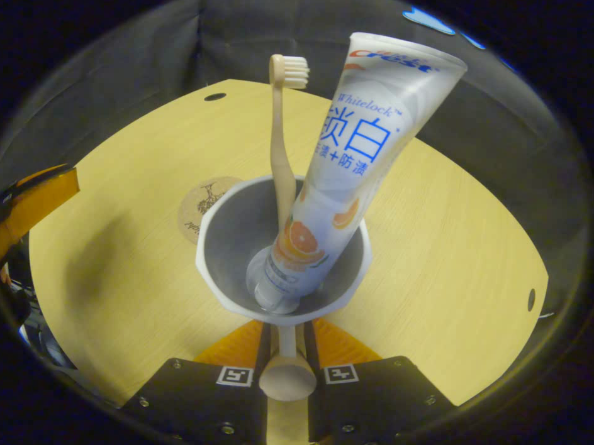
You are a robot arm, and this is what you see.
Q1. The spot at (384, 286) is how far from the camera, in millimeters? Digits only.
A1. 182

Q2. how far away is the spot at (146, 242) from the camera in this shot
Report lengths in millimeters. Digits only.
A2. 201

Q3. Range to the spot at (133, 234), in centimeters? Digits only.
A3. 20.5

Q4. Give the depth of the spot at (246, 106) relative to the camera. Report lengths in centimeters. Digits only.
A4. 36.6

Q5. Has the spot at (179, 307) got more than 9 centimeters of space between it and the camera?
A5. Yes.

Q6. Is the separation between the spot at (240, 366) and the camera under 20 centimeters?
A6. Yes.

